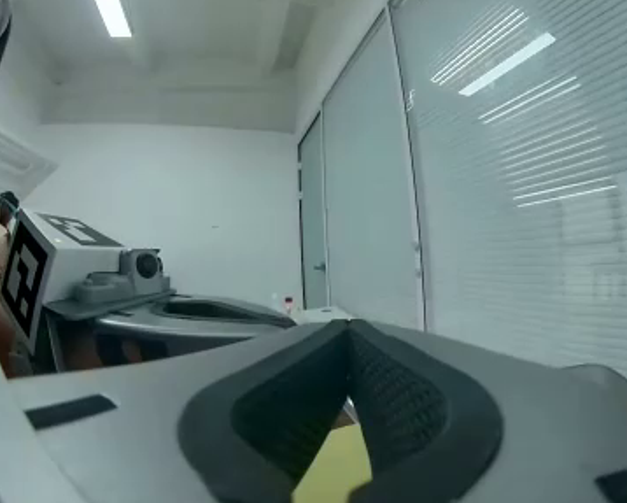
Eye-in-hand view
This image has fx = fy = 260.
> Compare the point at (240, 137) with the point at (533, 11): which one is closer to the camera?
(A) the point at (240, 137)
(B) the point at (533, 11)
B
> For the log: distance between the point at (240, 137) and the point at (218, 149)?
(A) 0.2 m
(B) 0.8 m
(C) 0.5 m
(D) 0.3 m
D
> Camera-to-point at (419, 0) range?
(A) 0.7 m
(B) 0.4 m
A
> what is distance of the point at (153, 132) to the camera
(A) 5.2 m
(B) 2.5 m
B
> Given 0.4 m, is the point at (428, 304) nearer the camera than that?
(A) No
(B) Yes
A
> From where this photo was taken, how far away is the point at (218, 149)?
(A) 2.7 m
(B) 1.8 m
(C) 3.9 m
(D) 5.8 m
A
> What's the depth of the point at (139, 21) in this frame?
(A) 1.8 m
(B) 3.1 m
A
